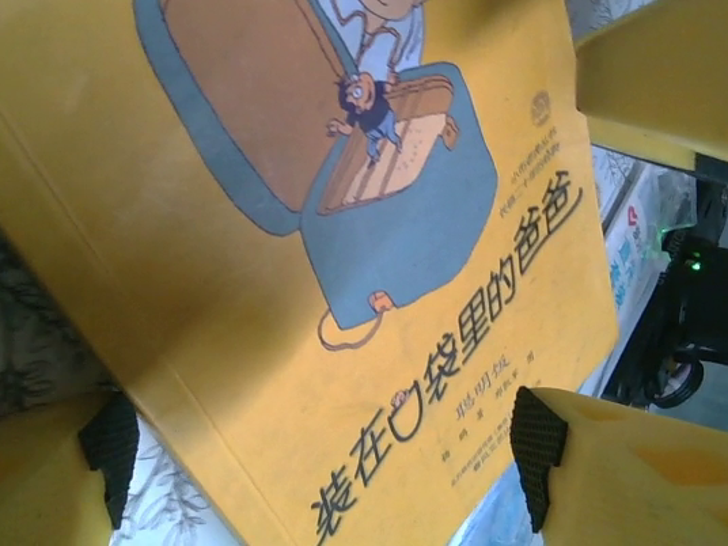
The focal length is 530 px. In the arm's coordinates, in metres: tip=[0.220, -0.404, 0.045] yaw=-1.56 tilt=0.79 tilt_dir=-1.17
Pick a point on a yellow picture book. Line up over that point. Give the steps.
Yellow picture book: pixel (283, 234)
Spot straight below the gripper: (273, 386)
Error right in the picture ≈ 0.002 m
Error up in the picture ≈ 0.031 m
Picture right, in the arm's axes = (cos(yaw), sin(yaw)) = (cos(-1.56), sin(-1.56)) = (0.011, -1.000)
Picture up, in the arm's axes = (-sin(yaw), cos(yaw)) = (1.000, 0.011)
Move = error right * picture right + error up * picture up = 0.002 * (0.011, -1.000) + 0.031 * (1.000, 0.011) = (0.031, -0.002) m
New position = tip + move = (0.220, -0.404) + (0.031, -0.002) = (0.251, -0.406) m
Distance to move = sqrt(0.031^2 + (-0.002)^2) = 0.031 m
Already lined up (within 0.02 m)? 0.031 >= 0.02, so no
